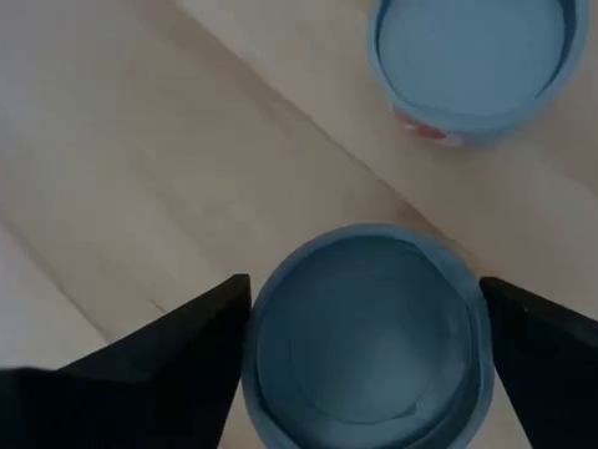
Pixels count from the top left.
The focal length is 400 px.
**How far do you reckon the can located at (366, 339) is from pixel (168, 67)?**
Best guess: 6.2 inches.

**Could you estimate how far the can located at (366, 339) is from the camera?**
Estimated at 4.1 inches.

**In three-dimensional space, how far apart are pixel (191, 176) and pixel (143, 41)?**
I get 2.7 inches.

